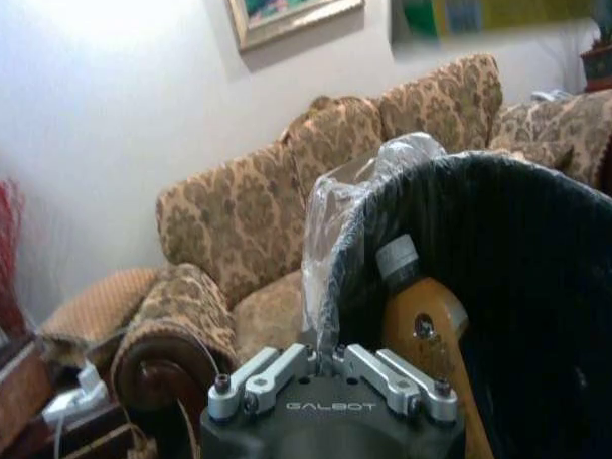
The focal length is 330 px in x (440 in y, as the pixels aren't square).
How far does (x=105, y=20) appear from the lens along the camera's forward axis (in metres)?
1.728

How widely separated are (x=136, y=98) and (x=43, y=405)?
3.929ft

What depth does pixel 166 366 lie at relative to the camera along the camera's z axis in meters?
1.099

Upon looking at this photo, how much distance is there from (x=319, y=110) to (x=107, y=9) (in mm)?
1212

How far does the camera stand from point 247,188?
1706 millimetres

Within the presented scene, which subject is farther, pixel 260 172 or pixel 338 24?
pixel 338 24

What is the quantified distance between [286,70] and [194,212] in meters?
0.860

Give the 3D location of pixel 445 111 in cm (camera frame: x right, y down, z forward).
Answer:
(80.0, -50.9, 187.4)

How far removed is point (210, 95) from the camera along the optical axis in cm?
189.6

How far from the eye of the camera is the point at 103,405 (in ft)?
3.885

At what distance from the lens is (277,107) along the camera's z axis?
1993 mm

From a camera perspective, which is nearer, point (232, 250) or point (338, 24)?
point (232, 250)

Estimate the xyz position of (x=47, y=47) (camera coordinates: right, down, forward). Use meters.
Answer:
(-1.341, -0.707, 1.682)

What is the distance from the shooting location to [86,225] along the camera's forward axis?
181.1cm

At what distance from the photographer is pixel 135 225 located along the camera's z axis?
6.144 feet

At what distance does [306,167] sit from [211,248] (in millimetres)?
591
